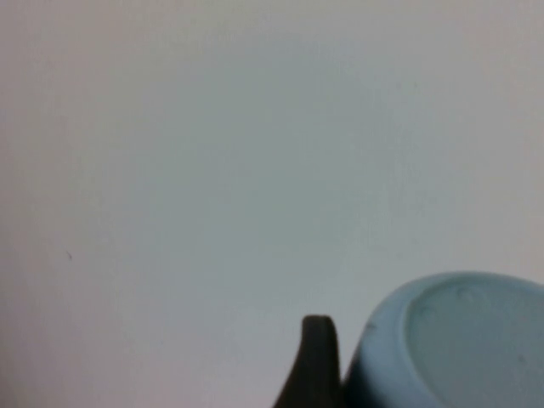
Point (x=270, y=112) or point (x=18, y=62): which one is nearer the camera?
point (x=270, y=112)
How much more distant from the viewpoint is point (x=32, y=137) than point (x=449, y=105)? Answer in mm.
120
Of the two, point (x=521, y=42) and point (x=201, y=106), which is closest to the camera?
point (x=521, y=42)
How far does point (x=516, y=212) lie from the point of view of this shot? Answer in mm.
406
